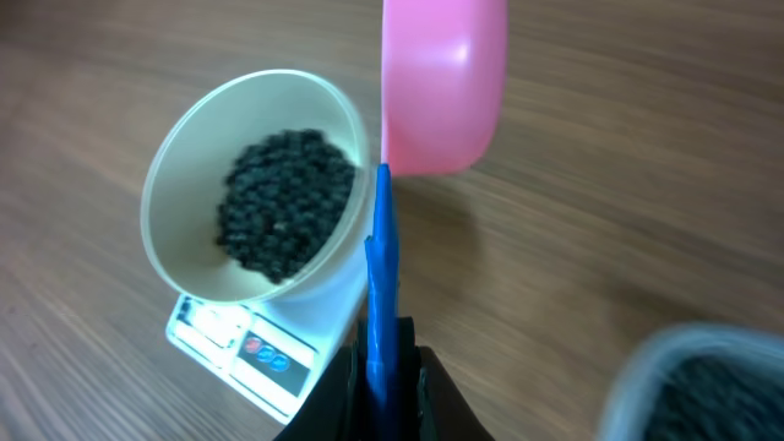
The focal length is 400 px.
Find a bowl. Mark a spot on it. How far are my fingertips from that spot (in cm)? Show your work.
Where the fingertips would meet: at (387, 365), depth ≈ 9.5 cm
Bowl: at (271, 102), depth ≈ 30.8 cm
Forward = object depth − fingertip depth = 30.8 − 9.5 = 21.3 cm
Right of the fingertips ≈ -9.0 cm
Down from the fingertips ≈ -12.6 cm
Distance = √(forward² + right² + down²) = √(21.3² + (-9.0)² + (-12.6)²) = 26.3 cm
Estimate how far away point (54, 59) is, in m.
0.563
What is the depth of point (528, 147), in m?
0.318
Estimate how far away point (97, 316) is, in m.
0.398
